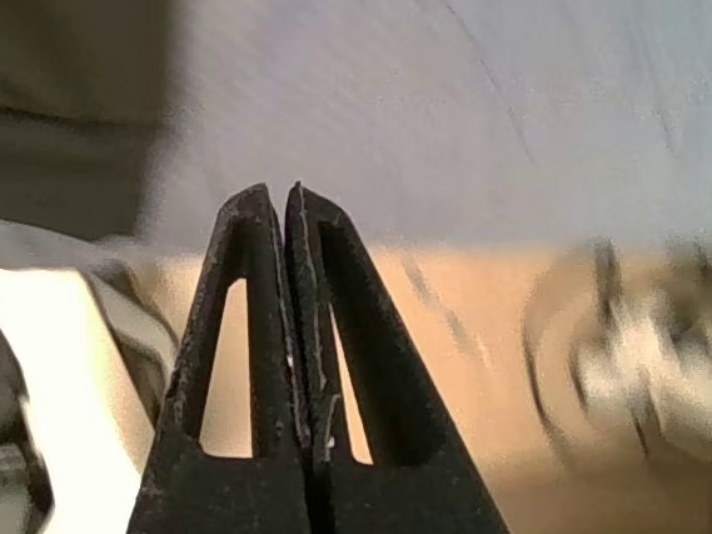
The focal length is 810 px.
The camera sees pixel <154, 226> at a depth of 34.6 cm.
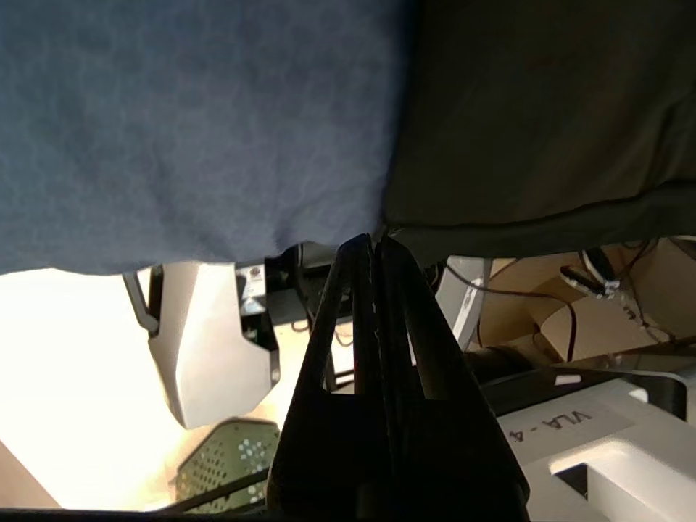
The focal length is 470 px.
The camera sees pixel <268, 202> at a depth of 14.7 cm.
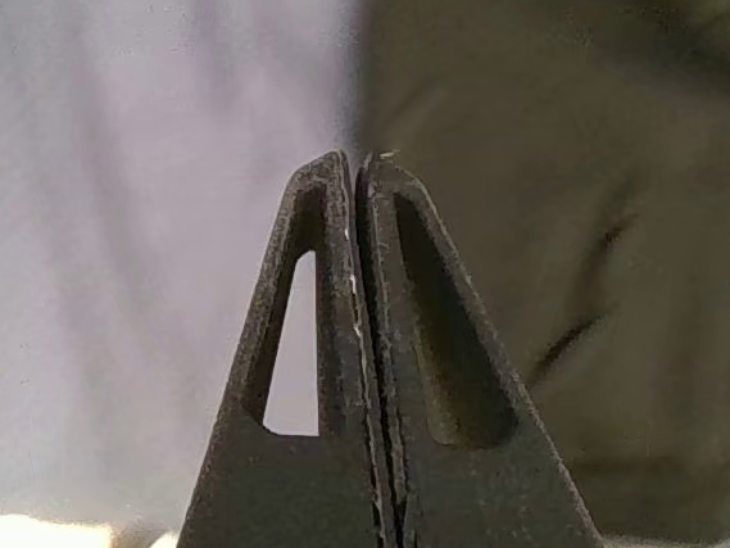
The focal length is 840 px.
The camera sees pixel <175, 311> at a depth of 37.4 cm.
